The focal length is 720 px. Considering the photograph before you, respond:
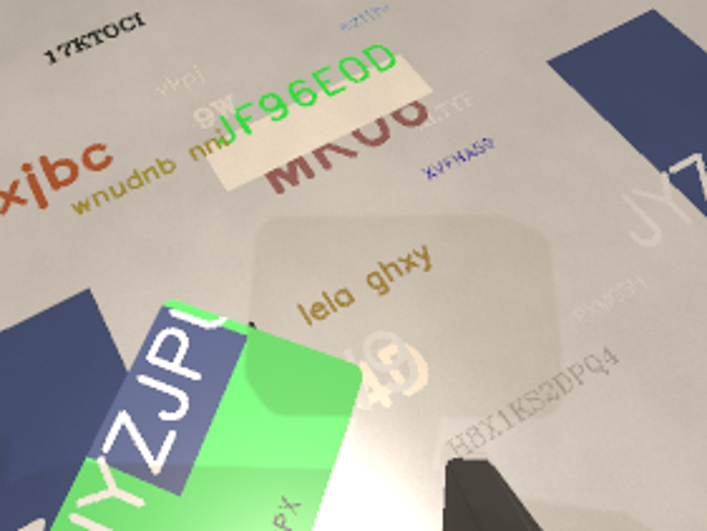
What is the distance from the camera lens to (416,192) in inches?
8.02

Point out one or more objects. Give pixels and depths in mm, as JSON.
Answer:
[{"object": "card", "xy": [202, 464], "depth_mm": 167}]

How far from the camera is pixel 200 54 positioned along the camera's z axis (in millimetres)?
223

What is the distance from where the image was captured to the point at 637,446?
0.580ft

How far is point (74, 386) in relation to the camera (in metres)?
0.174

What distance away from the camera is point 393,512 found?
16.6 cm

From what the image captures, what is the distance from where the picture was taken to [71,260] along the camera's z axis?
7.41 inches

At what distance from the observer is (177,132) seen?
209 millimetres

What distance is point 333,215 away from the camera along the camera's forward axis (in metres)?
0.199
